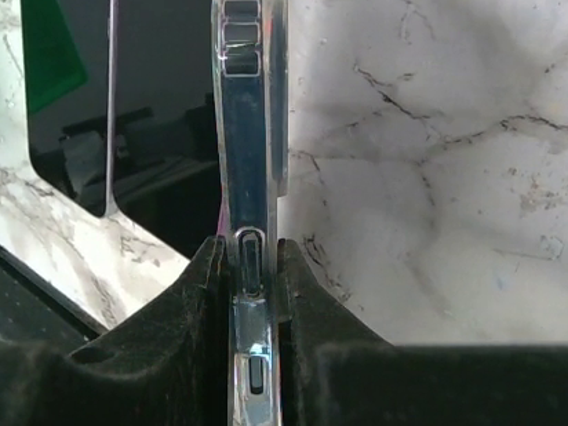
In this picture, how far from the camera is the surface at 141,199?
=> Depth: 0.254 meters.
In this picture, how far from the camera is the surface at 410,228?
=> Depth: 0.186 meters.
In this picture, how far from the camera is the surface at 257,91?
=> Depth: 0.095 meters.
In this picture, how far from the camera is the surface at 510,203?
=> Depth: 0.163 meters.
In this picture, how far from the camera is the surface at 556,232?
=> Depth: 0.159 meters.
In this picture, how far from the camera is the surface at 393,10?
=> Depth: 0.163 meters.
